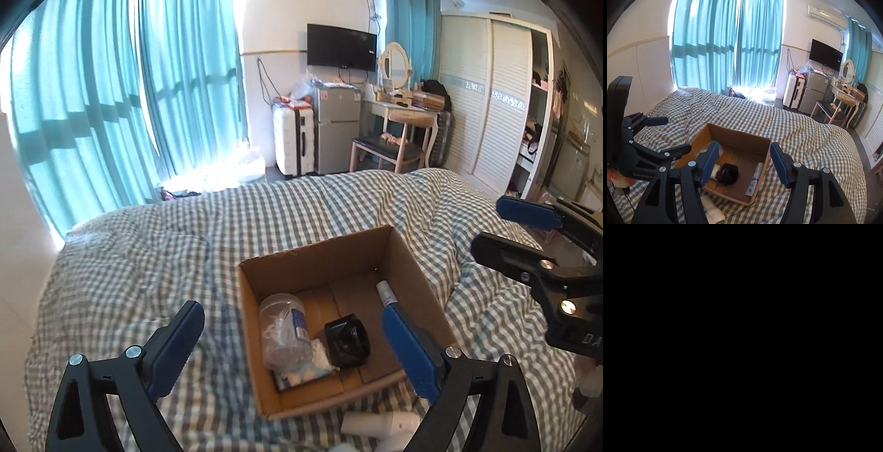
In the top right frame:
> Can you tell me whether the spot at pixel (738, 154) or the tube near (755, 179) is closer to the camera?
The tube near (755, 179)
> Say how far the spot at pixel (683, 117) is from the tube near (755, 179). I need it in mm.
437 mm
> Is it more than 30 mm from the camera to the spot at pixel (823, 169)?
Yes
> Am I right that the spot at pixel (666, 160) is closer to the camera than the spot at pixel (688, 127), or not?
Yes
